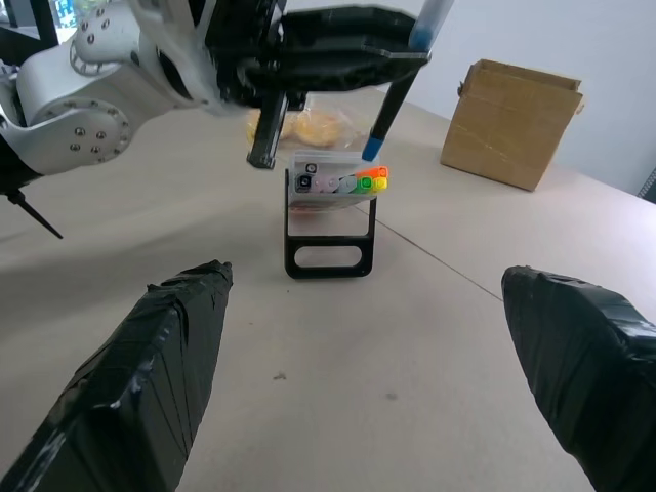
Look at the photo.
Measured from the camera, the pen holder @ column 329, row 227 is 396 mm away.
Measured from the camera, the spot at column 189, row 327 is 75 mm away.
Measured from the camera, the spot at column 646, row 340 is 61 mm away.
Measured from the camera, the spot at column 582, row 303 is 72 mm away.
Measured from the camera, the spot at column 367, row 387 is 257 mm away.
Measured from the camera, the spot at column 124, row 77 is 224 mm away.
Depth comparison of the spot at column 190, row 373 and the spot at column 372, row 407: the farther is the spot at column 372, row 407.
